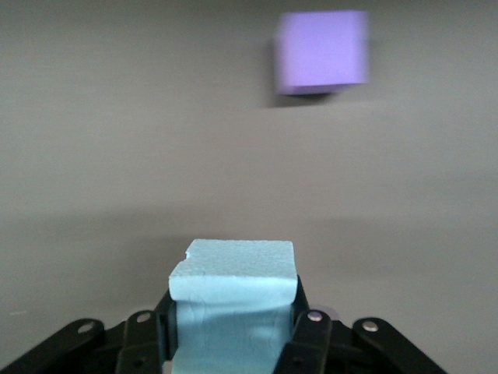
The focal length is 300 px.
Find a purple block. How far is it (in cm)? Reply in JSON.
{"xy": [320, 52], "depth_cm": 26.1}
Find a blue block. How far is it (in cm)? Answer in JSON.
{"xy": [234, 284], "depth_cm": 13.2}
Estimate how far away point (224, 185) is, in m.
0.33
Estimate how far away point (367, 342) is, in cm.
10.0
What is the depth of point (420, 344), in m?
0.38
